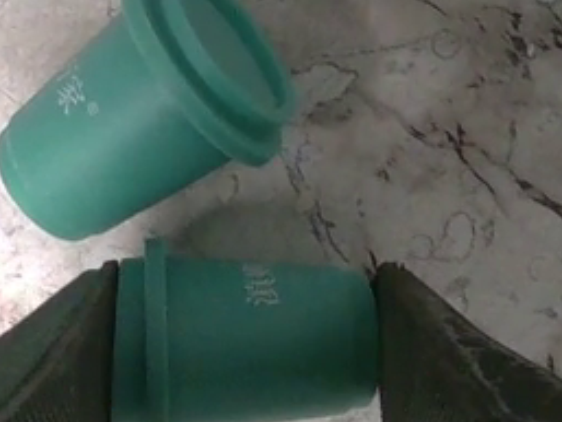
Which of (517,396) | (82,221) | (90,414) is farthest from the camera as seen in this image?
(82,221)

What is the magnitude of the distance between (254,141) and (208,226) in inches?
1.38

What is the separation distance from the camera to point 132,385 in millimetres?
131

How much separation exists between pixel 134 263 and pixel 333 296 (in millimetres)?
33

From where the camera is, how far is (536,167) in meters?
0.158

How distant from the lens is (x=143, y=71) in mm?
124

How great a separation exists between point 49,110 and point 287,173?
0.152ft

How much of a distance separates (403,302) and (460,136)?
0.143 feet

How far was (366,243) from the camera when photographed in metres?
0.162

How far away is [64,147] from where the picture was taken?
0.435ft

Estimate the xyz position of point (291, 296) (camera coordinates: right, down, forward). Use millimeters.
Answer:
(2, 14, 139)

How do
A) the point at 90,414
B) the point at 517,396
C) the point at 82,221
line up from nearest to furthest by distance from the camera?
the point at 517,396 < the point at 90,414 < the point at 82,221

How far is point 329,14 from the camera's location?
0.503 feet

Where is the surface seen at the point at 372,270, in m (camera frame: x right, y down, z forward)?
(0.017, 0.011, 0.163)

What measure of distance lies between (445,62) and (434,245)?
0.111 feet

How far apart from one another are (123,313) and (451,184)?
0.212 feet

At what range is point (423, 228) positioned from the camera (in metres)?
0.161

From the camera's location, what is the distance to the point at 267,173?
16.0 centimetres

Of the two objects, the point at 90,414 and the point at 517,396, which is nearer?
the point at 517,396

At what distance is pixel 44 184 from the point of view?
136 millimetres

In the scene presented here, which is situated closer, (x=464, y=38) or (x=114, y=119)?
(x=114, y=119)

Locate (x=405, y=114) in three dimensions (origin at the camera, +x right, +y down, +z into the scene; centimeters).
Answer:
(2.3, -1.8, 15.7)
